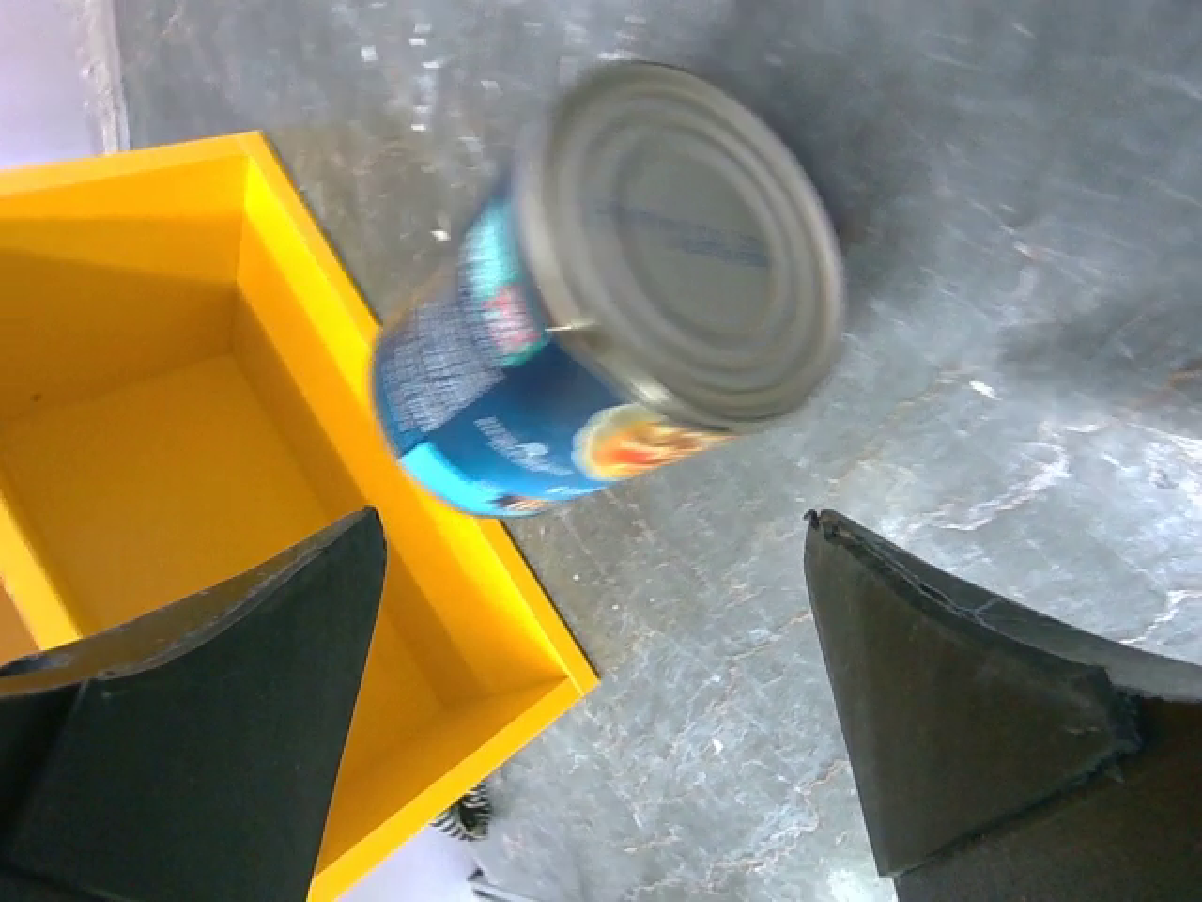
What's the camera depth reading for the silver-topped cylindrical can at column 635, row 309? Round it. 14 cm.
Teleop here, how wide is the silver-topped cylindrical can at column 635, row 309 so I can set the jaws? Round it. 7 cm.
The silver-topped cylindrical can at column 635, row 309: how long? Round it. 13 cm.
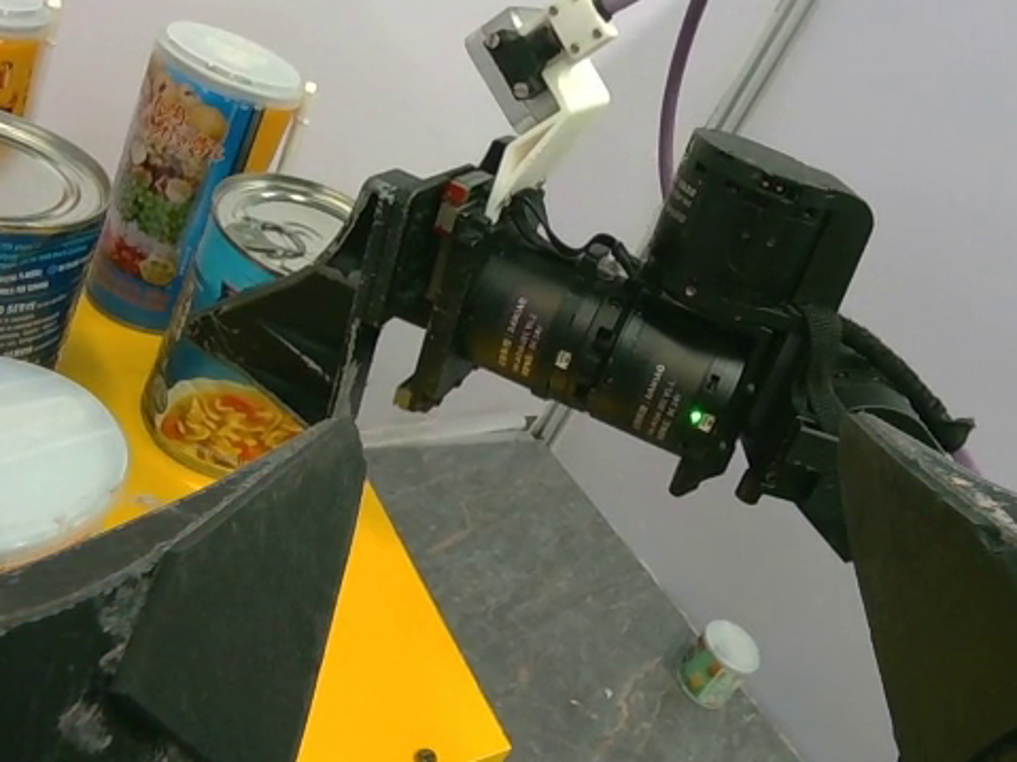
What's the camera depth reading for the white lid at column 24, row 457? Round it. 22 cm.
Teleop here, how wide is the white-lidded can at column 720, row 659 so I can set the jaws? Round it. 6 cm.
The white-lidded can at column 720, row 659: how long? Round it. 9 cm.
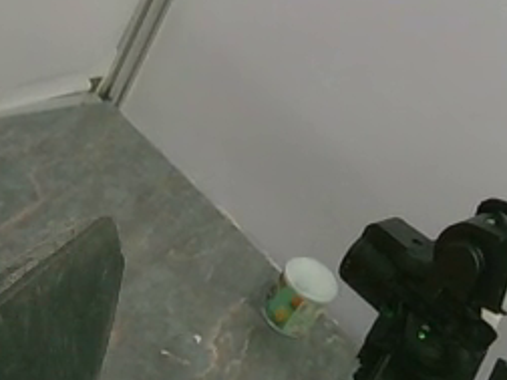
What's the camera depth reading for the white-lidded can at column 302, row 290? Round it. 89 cm.
